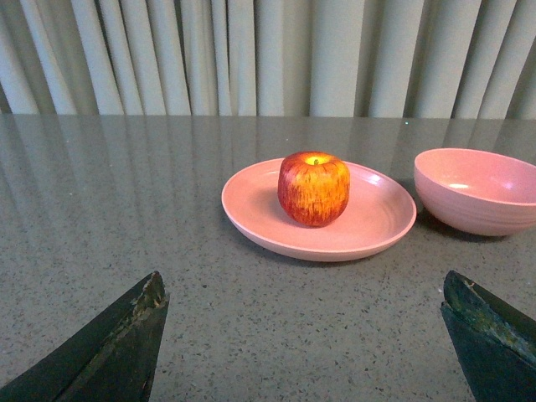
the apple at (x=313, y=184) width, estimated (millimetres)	66
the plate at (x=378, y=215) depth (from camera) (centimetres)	35.1
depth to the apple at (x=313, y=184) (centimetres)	29.7
